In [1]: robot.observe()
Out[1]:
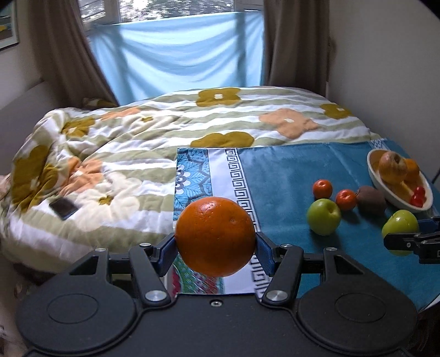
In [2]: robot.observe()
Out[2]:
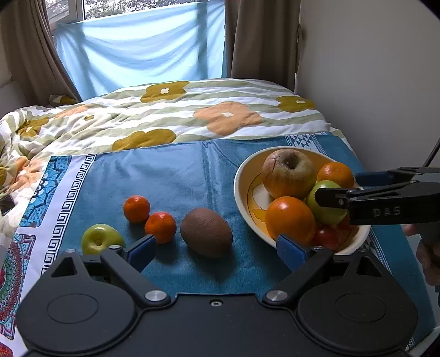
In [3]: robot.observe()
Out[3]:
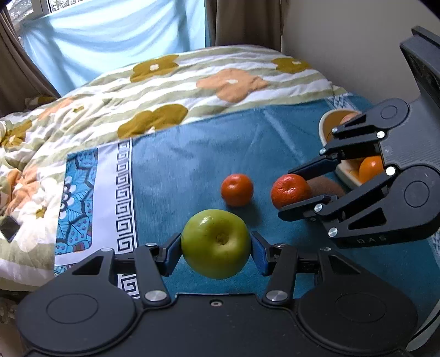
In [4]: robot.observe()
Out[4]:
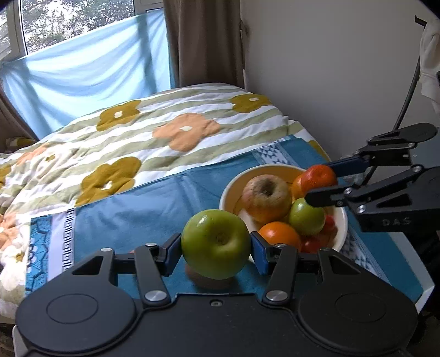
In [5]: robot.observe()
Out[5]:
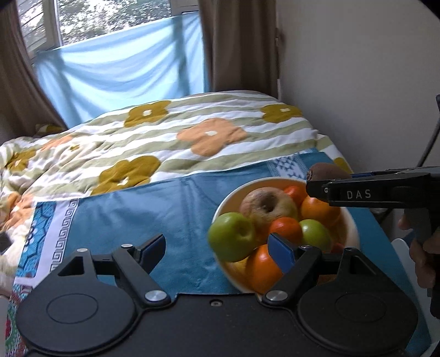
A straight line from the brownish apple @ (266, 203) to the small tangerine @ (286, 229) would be five centimetres long.
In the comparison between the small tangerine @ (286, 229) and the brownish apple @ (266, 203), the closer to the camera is the small tangerine.
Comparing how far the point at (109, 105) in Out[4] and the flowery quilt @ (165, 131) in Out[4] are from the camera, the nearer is the flowery quilt @ (165, 131) in Out[4].
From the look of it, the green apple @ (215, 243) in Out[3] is thirteen centimetres from the camera.
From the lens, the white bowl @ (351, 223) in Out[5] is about twenty-four centimetres away.
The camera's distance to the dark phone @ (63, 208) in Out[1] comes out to sixty centimetres.
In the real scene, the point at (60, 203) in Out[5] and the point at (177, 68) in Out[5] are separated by one hundred thirty-five centimetres, point to point.
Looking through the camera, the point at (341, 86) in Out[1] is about one hundred eighteen centimetres away.
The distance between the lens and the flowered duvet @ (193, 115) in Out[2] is eighty-five centimetres.
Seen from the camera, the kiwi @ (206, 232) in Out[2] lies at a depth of twenty-two centimetres.
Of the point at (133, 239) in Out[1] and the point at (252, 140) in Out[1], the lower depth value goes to the point at (133, 239) in Out[1].
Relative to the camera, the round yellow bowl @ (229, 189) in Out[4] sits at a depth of thirty-three centimetres.
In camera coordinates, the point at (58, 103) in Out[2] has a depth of one hundred sixteen centimetres.
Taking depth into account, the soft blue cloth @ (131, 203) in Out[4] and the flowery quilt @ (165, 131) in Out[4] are fifty-eight centimetres apart.
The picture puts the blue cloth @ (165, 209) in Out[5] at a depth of thirty-three centimetres.
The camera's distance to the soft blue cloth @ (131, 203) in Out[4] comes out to thirty-six centimetres.
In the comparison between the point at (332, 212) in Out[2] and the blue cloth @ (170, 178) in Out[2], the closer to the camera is the point at (332, 212) in Out[2].
